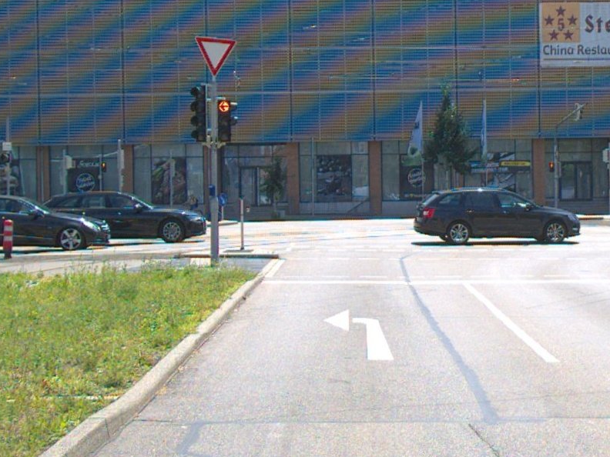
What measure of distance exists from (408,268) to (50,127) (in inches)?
2381

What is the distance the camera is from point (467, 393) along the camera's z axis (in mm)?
9826

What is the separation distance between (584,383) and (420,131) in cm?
6891

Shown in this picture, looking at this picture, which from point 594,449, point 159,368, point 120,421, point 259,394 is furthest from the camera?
point 159,368

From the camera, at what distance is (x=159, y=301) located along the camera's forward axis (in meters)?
16.1

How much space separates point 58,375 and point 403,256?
66.5ft

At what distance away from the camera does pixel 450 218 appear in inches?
1316

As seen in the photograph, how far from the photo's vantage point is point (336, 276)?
76.0ft

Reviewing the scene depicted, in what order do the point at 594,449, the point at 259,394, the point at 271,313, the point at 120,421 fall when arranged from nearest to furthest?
1. the point at 594,449
2. the point at 120,421
3. the point at 259,394
4. the point at 271,313

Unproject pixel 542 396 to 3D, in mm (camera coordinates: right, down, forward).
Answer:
(1844, 1249, 9564)

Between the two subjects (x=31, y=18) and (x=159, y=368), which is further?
(x=31, y=18)

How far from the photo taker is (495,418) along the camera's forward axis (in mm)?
8704

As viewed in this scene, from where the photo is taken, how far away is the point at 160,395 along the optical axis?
32.1 ft

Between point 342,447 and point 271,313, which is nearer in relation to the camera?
point 342,447

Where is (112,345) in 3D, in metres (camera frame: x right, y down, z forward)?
(-1.72, 1.01, 11.52)

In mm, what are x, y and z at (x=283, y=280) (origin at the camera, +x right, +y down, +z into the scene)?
(-357, 871, 22167)

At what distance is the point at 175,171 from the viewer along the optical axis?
73205 mm

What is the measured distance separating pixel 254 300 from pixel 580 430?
1033 cm

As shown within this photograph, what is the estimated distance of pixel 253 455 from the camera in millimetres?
7556

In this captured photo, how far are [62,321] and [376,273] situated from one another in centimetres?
1069

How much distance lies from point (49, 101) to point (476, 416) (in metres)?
75.9

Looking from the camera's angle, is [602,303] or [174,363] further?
[602,303]

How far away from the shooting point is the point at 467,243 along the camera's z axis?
114 ft
